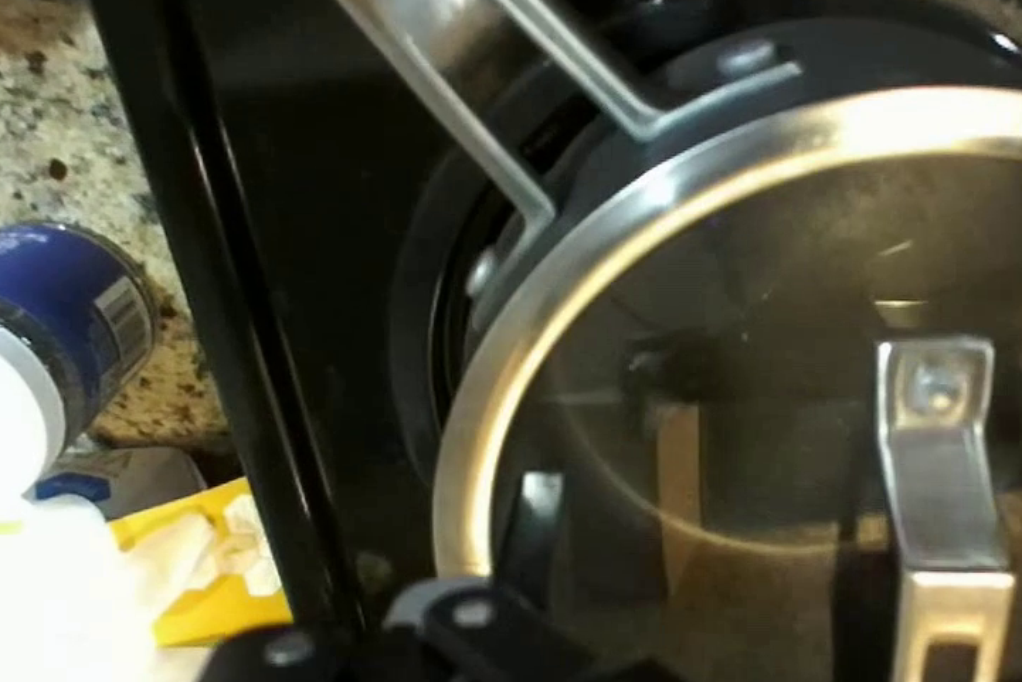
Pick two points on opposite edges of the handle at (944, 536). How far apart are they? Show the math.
Real span: about 1.7 cm
Opposite edges: (895, 538), (1005, 534)
Span in the image = sqrt((1005 - 895)^2 + (538 - 534)^2) = 110 px
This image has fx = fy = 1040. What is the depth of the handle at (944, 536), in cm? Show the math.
Distance = focal length * real span / span in the image = 1040 * 1.7 / 110 = 16.1 cm
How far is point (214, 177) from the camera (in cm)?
28.7
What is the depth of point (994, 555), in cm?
16.0
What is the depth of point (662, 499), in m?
0.302
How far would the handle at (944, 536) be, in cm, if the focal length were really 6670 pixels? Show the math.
Distance = focal length * real span / span in the image = 6670 * 1.7 / 110 = 103.1 cm
